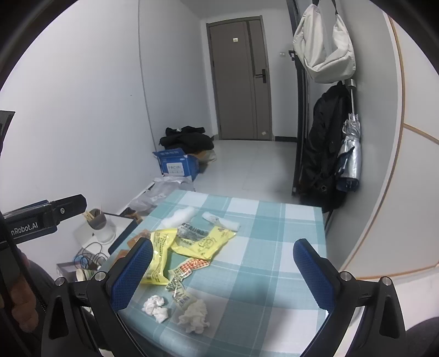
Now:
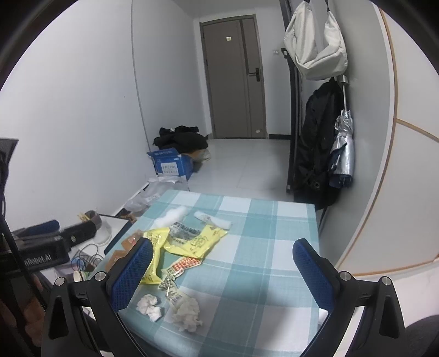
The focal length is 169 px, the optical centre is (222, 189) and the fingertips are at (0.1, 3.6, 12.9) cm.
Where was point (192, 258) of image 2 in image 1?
[200, 259]
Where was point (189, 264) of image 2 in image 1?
[197, 265]
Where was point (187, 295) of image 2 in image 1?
[195, 296]
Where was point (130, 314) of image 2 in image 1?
[135, 314]
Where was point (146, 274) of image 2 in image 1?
[153, 274]
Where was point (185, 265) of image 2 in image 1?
[193, 266]
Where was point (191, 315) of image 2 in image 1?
[199, 316]
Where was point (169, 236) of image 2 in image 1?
[176, 237]
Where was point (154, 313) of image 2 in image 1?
[161, 314]
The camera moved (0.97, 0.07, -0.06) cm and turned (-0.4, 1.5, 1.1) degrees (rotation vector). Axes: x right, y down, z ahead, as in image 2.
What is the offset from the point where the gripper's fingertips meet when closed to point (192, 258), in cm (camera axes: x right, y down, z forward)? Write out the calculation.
Match in image 1: (200, 259)
Lens distortion: small
Corrected for the turn = (200, 259) rotated by (0.4, -1.5, -1.1) degrees = (197, 258)
Shift in x = 197 - 192 = 5 px, too small to triangulate
Estimated depth ≈ 29.5 cm
Right of the camera ≈ -5.7 cm
Down from the camera ≈ 12.7 cm
Offset = (right, down, depth) - fingertips = (-5.7, 12.7, 29.5) - (0.1, 3.6, 12.9) = (-5.8, 9.1, 16.6) cm
Would the fingertips close on that exact spot? no
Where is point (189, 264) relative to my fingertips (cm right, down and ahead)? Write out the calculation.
Match in image 1: (197, 265)
Lens distortion: small
Corrected for the turn = (197, 265) rotated by (0.4, -1.5, -1.1) degrees = (194, 264)
Shift in x = 194 - 189 = 5 px, too small to triangulate
Estimated depth ≈ 28.1 cm
Right of the camera ≈ -6.0 cm
Down from the camera ≈ 13.4 cm
Offset = (right, down, depth) - fingertips = (-6.0, 13.4, 28.1) - (0.1, 3.6, 12.9) = (-6.1, 9.8, 15.2) cm
Would the fingertips close on that exact spot? no
